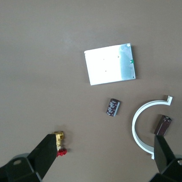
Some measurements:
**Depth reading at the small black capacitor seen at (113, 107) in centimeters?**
48.7

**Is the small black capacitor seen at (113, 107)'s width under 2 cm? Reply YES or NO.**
NO.

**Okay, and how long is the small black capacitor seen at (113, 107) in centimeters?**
5.2

